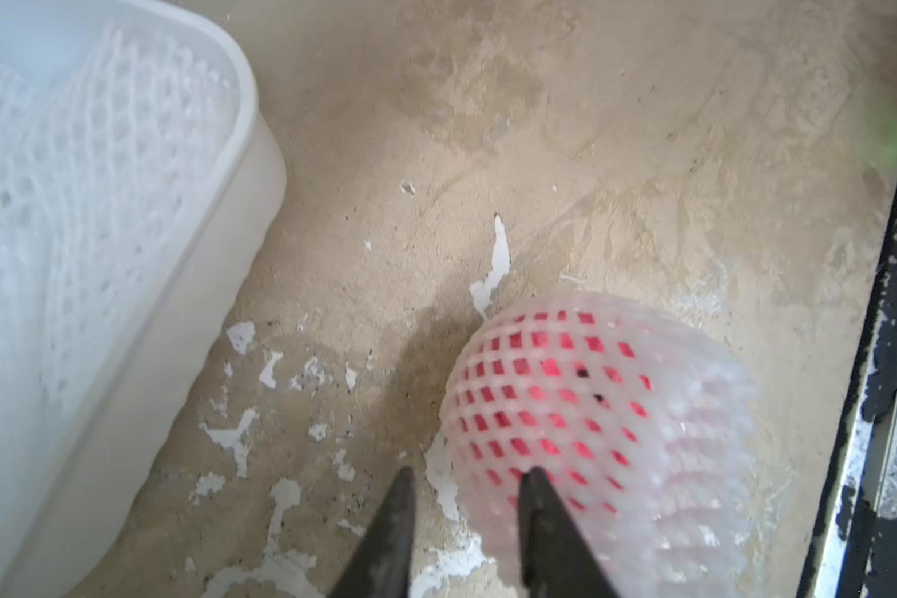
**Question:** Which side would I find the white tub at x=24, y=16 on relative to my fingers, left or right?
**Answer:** Left.

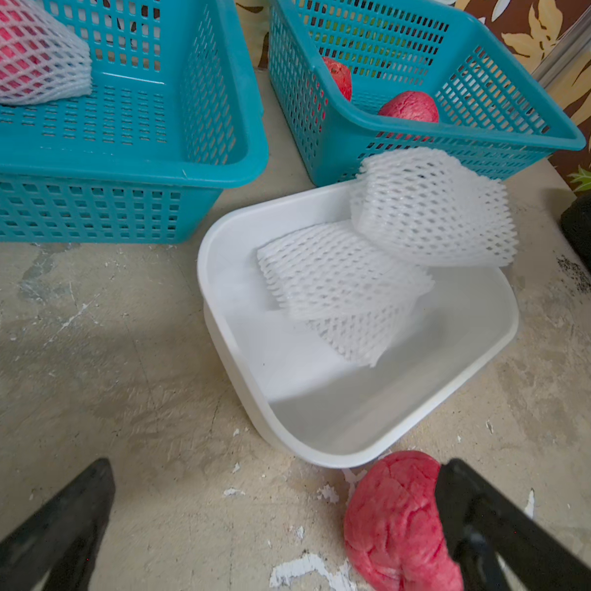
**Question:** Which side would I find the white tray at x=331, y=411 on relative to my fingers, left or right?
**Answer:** Right.

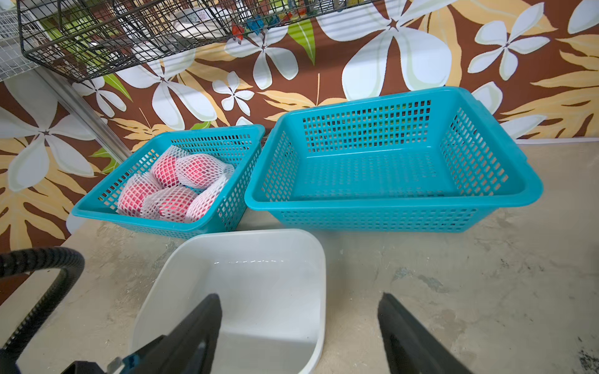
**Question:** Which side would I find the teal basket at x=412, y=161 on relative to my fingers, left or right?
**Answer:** Right.

